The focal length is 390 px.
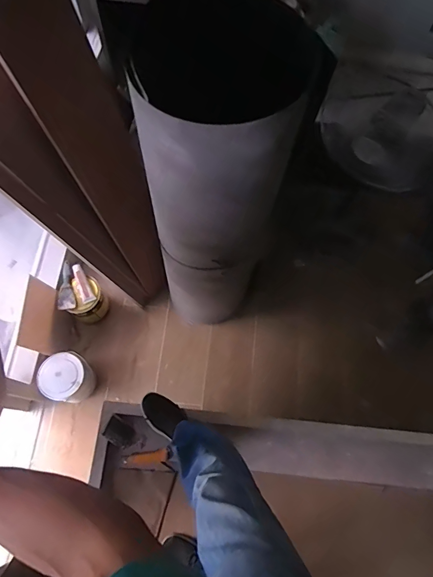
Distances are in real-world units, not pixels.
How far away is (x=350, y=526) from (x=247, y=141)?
110.7 centimetres

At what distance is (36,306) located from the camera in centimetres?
160.4

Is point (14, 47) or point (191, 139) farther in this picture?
point (14, 47)

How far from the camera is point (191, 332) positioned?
69.10 inches

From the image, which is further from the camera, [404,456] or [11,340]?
[11,340]

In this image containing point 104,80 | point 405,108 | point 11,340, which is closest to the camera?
point 405,108

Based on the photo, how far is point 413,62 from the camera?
176.9cm

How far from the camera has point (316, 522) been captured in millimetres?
1127

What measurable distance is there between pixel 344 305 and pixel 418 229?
0.455 metres

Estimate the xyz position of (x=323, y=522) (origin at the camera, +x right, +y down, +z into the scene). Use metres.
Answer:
(0.309, 0.675, 1.133)

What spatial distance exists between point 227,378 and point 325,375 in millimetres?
460

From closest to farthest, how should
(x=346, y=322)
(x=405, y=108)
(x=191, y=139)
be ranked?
(x=191, y=139) < (x=405, y=108) < (x=346, y=322)

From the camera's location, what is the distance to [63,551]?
11.42 inches

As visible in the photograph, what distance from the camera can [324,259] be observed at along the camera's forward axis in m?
1.797

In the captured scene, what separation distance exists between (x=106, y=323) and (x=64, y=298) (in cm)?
23.4

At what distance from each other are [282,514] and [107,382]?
0.886 m

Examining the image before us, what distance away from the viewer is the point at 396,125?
1.149 m

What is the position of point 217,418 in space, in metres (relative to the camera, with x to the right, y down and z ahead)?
(0.002, 0.411, 1.241)

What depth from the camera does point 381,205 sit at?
171.4cm

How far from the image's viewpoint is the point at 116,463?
1.231 metres

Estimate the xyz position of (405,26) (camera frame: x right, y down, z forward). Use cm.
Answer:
(81.1, -112.3, 168.1)

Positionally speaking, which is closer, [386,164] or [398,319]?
[386,164]

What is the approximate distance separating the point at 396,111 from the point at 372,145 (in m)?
0.116
